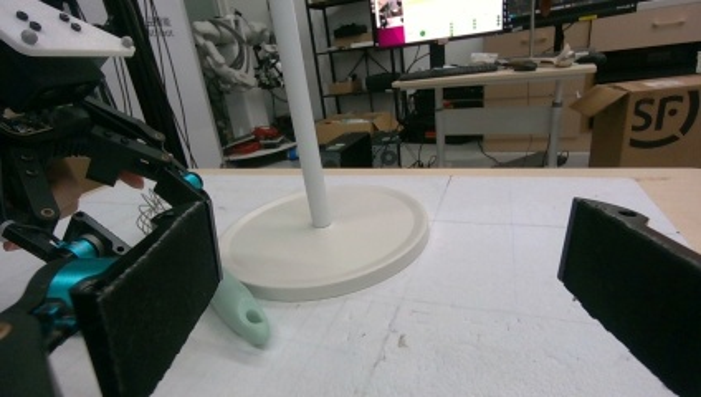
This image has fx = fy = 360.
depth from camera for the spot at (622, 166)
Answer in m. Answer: The spot at (622, 166) sits about 1.456 m away.
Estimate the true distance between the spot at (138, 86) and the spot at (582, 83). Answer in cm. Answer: Approximately 234.8 cm.
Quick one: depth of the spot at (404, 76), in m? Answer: 1.744 m or so.
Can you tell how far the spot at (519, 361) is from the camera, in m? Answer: I'd estimate 0.196 m.
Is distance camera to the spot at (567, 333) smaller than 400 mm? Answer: Yep.
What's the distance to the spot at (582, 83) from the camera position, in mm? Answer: Approximately 2145 mm.
